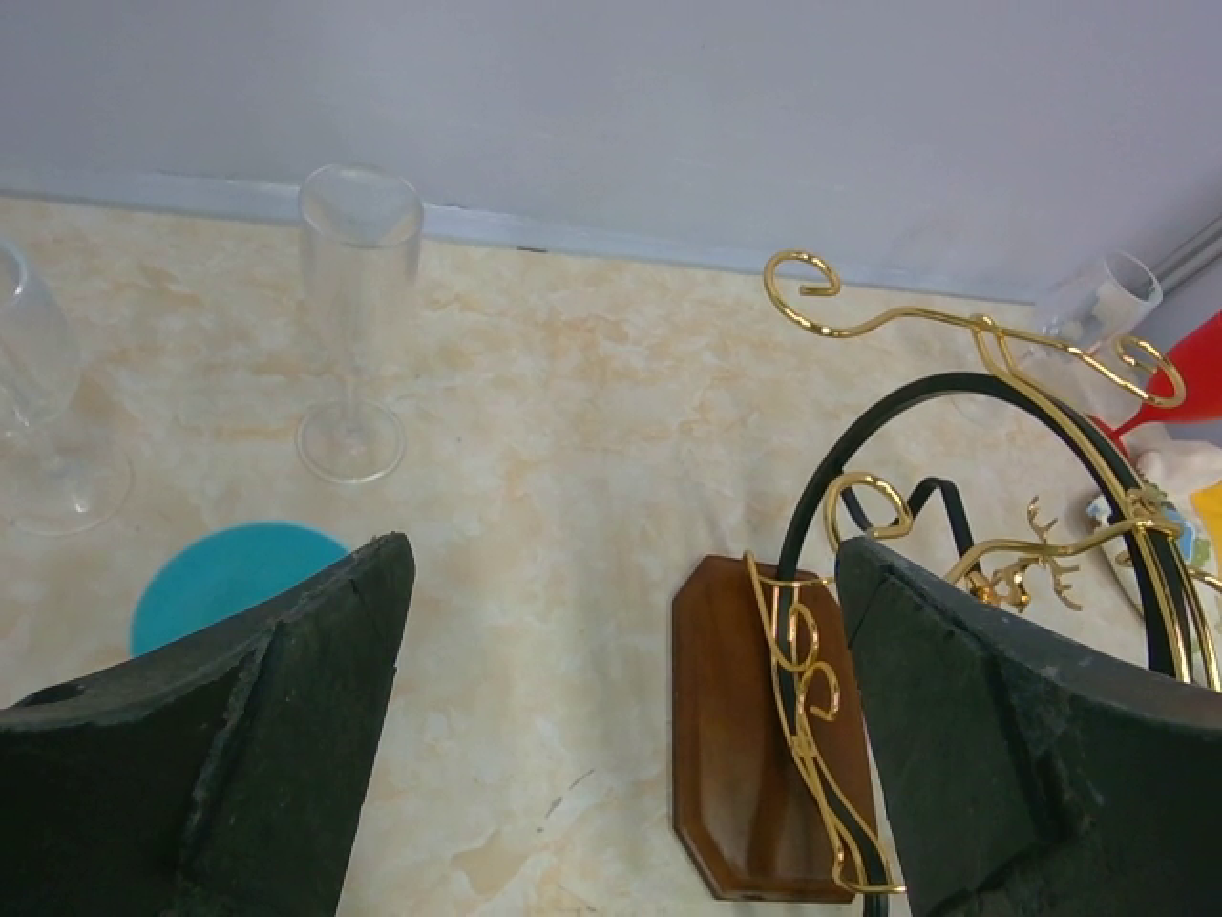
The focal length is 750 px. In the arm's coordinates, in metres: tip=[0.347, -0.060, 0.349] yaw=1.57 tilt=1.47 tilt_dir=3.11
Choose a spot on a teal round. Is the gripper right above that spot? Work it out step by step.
Teal round: at (243, 564)
Spot straight below the gripper: (457, 813)
Offset right in the picture ≈ -0.111 m
Offset up in the picture ≈ 0.064 m
Picture right, in the arm's axes = (cos(yaw), sin(yaw)) = (cos(1.57), sin(1.57)) = (0.001, 1.000)
Picture up, in the arm's axes = (-sin(yaw), cos(yaw)) = (-1.000, 0.001)
Move = offset right * picture right + offset up * picture up = -0.111 * (0.001, 1.000) + 0.064 * (-1.000, 0.001) = (-0.064, -0.111) m
Goal = tip + move = (0.347, -0.060) + (-0.064, -0.111) = (0.283, -0.171) m
Distance to move = sqrt((-0.064)^2 + (-0.111)^2) = 0.128 m
Lined up (within 0.02 m)? 0.128 >= 0.02, so no
